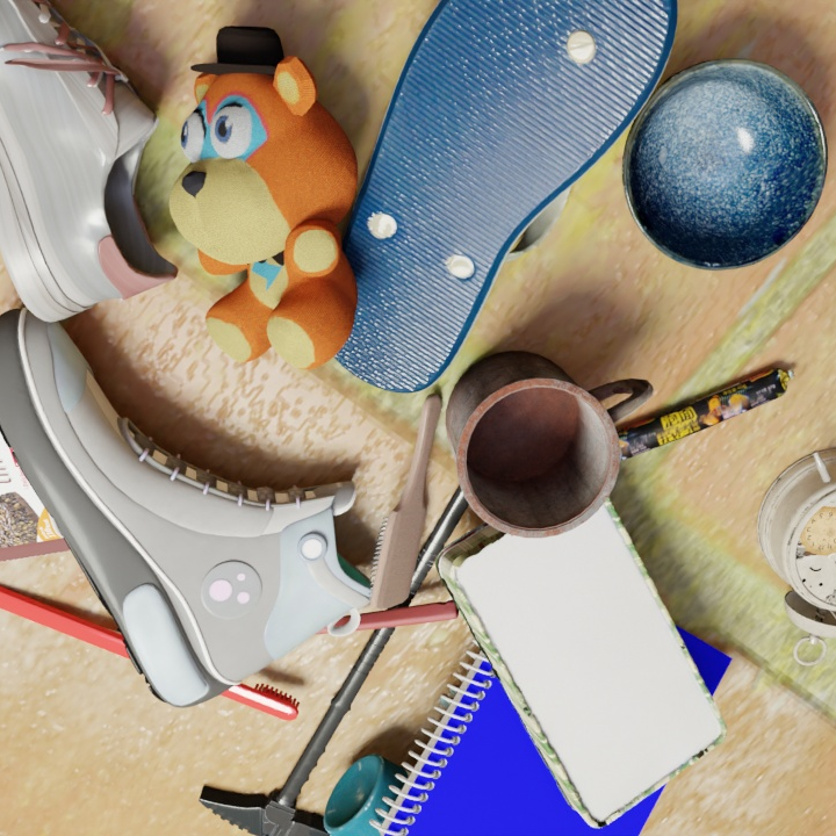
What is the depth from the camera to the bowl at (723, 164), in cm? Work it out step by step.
Edge pixels: (723, 60), (723, 270)
Physical size across the line of sight ≈ 11.9 cm
Size in the image = 270 − 60 = 210 px
Focal length ≈ 1070 px
Depth = focal length × physical size ÷ size in the image = 1070 × 11.9 ÷ 210 = 60.6 cm
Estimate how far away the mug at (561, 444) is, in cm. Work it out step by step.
Edge pixels: (450, 393), (652, 393)
Physical size across the line of sight ≈ 11.8 cm
Size in the image = 652 − 450 = 202 px
Depth = focal length × physical size ÷ size in the image = 1070 × 11.8 ÷ 202 = 62.5 cm
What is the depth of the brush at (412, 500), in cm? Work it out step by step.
Edge pixels: (435, 393), (383, 610)
Physical size across the line of sight ≈ 14.0 cm
Size in the image = √((435 − 383)² + (610 − 393)²) = 223 px
Depth = focal length × physical size ÷ size in the image = 1070 × 14.0 ÷ 223 = 67.2 cm
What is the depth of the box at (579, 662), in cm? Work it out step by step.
Edge pixels: (484, 527), (635, 806)
Physical size across the line of sight ≈ 20.3 cm
Size in the image = √((635 − 484)² + (806 − 527)²) = 317 px
Depth = focal length × physical size ÷ size in the image = 1070 × 20.3 ÷ 317 = 68.5 cm
